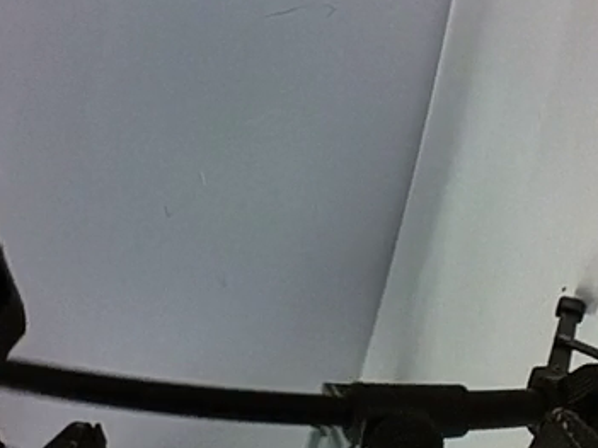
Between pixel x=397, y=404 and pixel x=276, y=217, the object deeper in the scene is pixel x=276, y=217.
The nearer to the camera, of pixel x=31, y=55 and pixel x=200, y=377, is pixel x=31, y=55.
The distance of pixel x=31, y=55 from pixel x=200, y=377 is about 0.379 meters.
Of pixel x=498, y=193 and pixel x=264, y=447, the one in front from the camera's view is pixel x=498, y=193.
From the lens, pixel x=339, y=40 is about 0.535 meters away.
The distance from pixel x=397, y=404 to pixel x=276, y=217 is 0.418 meters.
